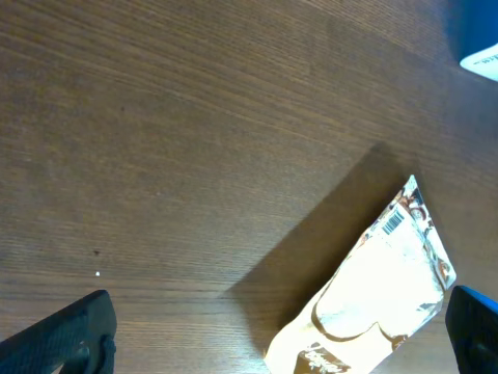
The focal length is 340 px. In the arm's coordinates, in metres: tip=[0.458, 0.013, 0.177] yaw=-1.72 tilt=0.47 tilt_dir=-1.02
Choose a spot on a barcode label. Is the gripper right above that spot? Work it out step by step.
Barcode label: at (396, 219)
Where the gripper would land: (197, 194)
Offset right in the image ≈ 0.181 m
Offset up in the image ≈ -0.031 m
Image right, in the arm's axes = (cos(yaw), sin(yaw)) = (cos(-1.72), sin(-1.72)) = (-0.149, -0.989)
Image up, in the arm's axes = (-sin(yaw), cos(yaw)) = (0.989, -0.149)
Move = offset right × image right + offset up × image up = 0.181 × (-0.149, -0.989) + (-0.031) × (0.989, -0.149) = (-0.058, -0.174) m
New position = tip + move = (0.458, 0.013) + (-0.058, -0.174) = (0.400, -0.161) m
Length of the move = √((-0.058)² + (-0.174)²) = 0.183 m
Lined up (within 0.02 m)? 0.183 ≥ 0.02, so no
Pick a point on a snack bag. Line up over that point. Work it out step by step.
Snack bag: at (380, 299)
Where the gripper would land: (197, 194)
Offset right in the image ≈ 0.164 m
Offset up in the image ≈ -0.108 m
Image right, in the arm's axes = (cos(yaw), sin(yaw)) = (cos(-1.72), sin(-1.72)) = (-0.149, -0.989)
Image up, in the arm's axes = (-sin(yaw), cos(yaw)) = (0.989, -0.149)
Move = offset right × image right + offset up × image up = 0.164 × (-0.149, -0.989) + (-0.108) × (0.989, -0.149) = (-0.131, -0.146) m
New position = tip + move = (0.458, 0.013) + (-0.131, -0.146) = (0.327, -0.133) m
Length of the move = √((-0.131)² + (-0.146)²) = 0.196 m
Lined up before the move (within 0.02 m)? 0.196 ≥ 0.02, so no
